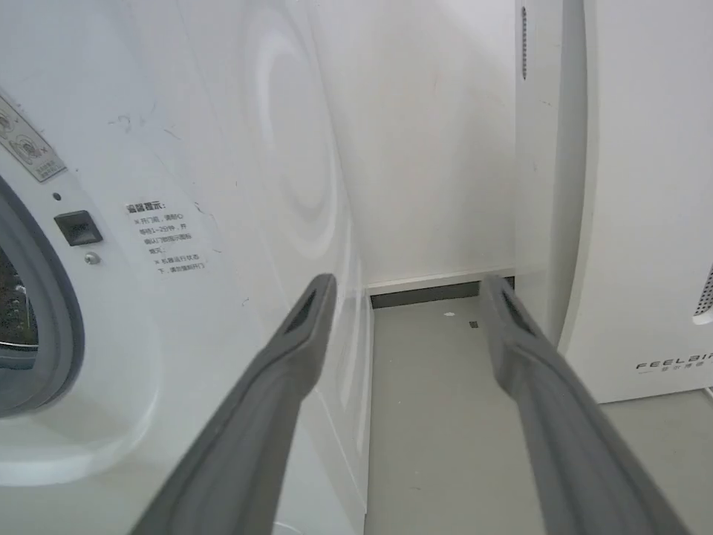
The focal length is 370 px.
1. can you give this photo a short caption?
gripper facing a gap between white appliances
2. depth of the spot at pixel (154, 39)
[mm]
186 mm
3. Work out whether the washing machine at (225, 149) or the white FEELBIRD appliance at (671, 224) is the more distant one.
the white FEELBIRD appliance
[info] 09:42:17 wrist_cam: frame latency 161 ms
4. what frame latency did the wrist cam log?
the wrist cam logged a frame latency of 161 ms.
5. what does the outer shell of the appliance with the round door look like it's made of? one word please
metal
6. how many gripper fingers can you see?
two
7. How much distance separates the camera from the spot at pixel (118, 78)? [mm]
186 mm
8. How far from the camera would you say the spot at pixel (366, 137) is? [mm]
686 mm
